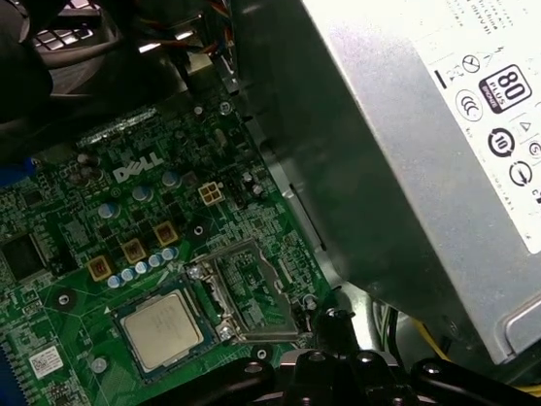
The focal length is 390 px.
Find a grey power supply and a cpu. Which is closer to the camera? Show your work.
Grey power supply: pixel (457, 133), depth ≈ 8.6 cm
Cpu: pixel (159, 327), depth ≈ 19.6 cm
Compare the depths: 8.6 < 19.6
Closer to the camera: grey power supply
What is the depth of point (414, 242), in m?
0.09
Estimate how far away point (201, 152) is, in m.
0.22
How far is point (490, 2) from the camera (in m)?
0.09
